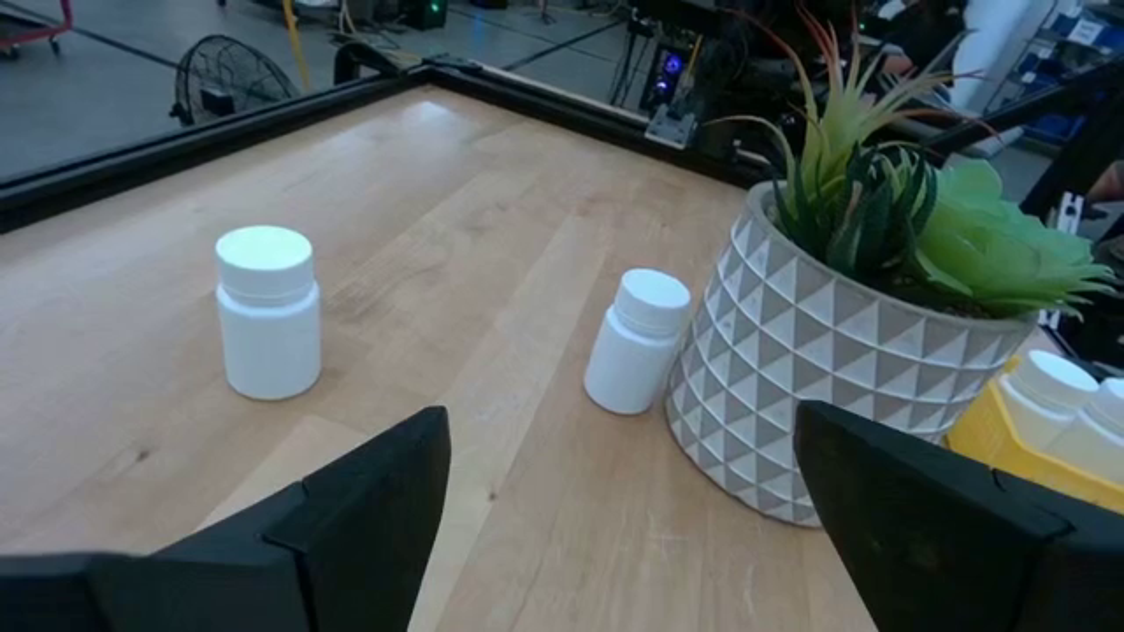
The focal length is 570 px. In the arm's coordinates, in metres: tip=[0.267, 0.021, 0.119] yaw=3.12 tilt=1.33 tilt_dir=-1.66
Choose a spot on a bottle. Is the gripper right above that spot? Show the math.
Bottle: pixel (267, 292)
Spot straight below the gripper: below the image
Gap right in the image ≈ -0.115 m
Gap up in the image ≈ 0.113 m
Image right, in the arm's axes = (cos(yaw), sin(yaw)) = (cos(3.12), sin(3.12)) = (-1.000, 0.022)
Image up, in the arm's axes = (-sin(yaw), cos(yaw)) = (-0.022, -1.000)
Move = gap right × image right + gap up × image up = -0.115 × (-1.000, 0.022) + 0.113 × (-0.022, -1.000) = (0.113, -0.116) m
Target = tip + move = (0.267, 0.021) + (0.113, -0.116) = (0.380, -0.095) m
Distance to move = √(0.113² + (-0.116)²) = 0.162 m
Lined up (within 0.02 m)? 0.162 ≥ 0.02, so no
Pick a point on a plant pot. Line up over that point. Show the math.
Plant pot: pixel (798, 336)
Spot straight below the gripper: below the image
Gap right in the image ≈ 0.095 m
Gap up in the image ≈ 0.107 m
Image right, in the arm's axes = (cos(yaw), sin(yaw)) = (cos(3.12), sin(3.12)) = (-1.000, 0.022)
Image up, in the arm's axes = (-sin(yaw), cos(yaw)) = (-0.022, -1.000)
Move = gap right × image right + gap up × image up = 0.095 × (-1.000, 0.022) + 0.107 × (-0.022, -1.000) = (-0.097, -0.105) m
Target = tip + move = (0.267, 0.021) + (-0.097, -0.105) = (0.170, -0.084) m
Distance to move = √((-0.097)² + (-0.105)²) = 0.143 m
Lined up already (within 0.02 m)? 0.143 ≥ 0.02, so no
